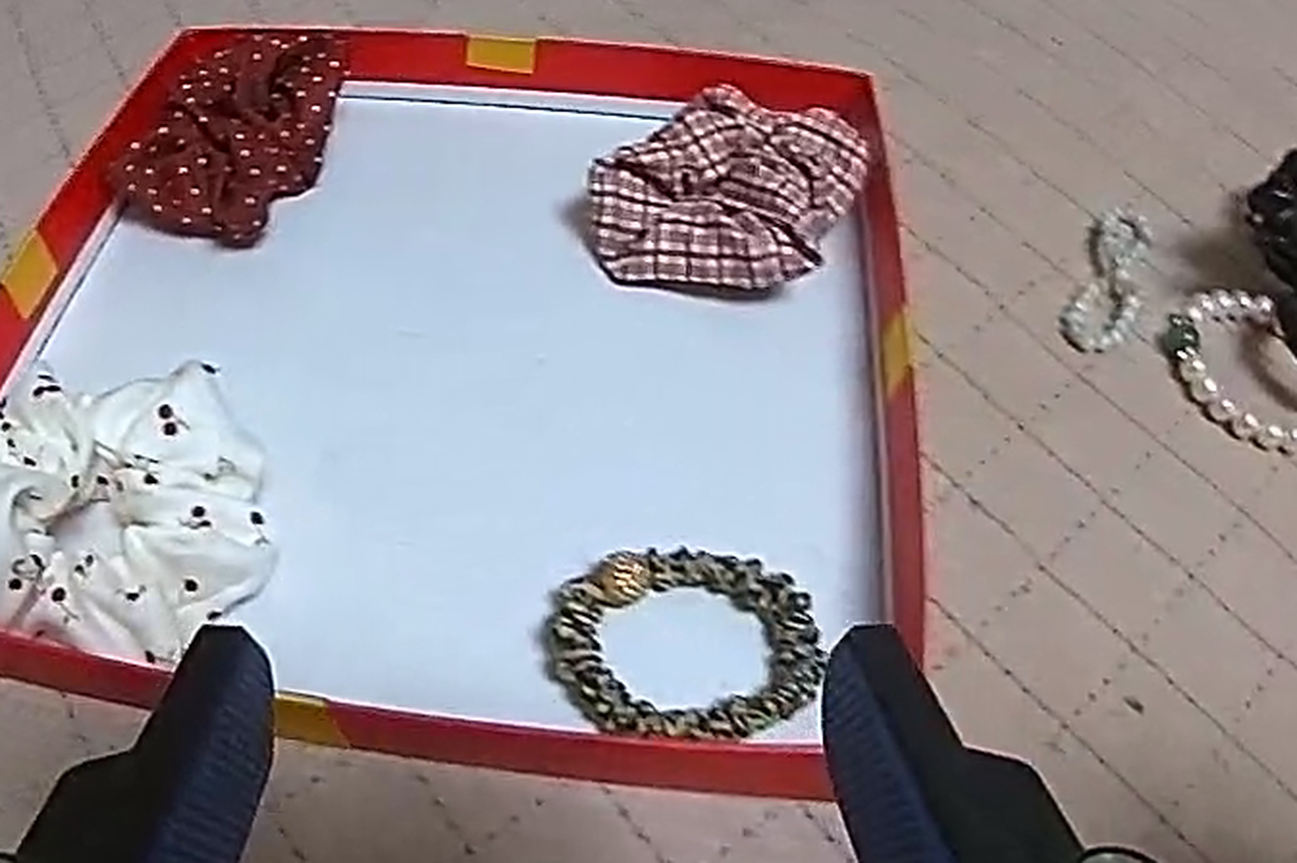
After a horizontal flip (left swapped with right), which half of the image would the dotted red scrunchie at pixel x=230, y=137 be in, left or right?
Right
If a laser pointer's dot moved from the white scrunchie at pixel x=105, y=513 to the plaid scrunchie at pixel x=721, y=205 on a screen displaying this picture, would it travel left or right?
Right
Packing a shelf left to right in the order shown in the photo, does the white scrunchie at pixel x=105, y=513 go in after or before the plaid scrunchie at pixel x=721, y=205?
Before
The red tray at pixel x=879, y=297 would linger in the frame longest under a pan in which direction, left or right?
Right
